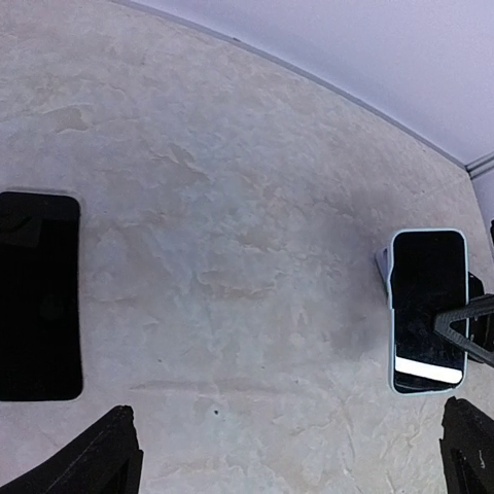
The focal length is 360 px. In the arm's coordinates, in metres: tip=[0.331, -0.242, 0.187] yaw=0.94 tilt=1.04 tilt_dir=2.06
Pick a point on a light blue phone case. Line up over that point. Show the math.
Light blue phone case: pixel (391, 348)
Spot straight below the gripper: (139, 409)
Offset right in the image ≈ 0.195 m
Offset up in the image ≈ 0.052 m
Image right, in the arm's axes = (cos(yaw), sin(yaw)) = (cos(0.94), sin(0.94)) = (0.590, 0.808)
Image up, in the arm's axes = (-sin(yaw), cos(yaw)) = (-0.808, 0.590)
Move = offset right × image right + offset up × image up = 0.195 × (0.590, 0.808) + 0.052 × (-0.808, 0.590) = (0.073, 0.188) m
Goal = tip + move = (0.331, -0.242) + (0.073, 0.188) = (0.404, -0.054) m
Length of the move = √(0.073² + 0.188²) = 0.202 m
Lined up to begin with (within 0.02 m)? 0.202 ≥ 0.02, so no
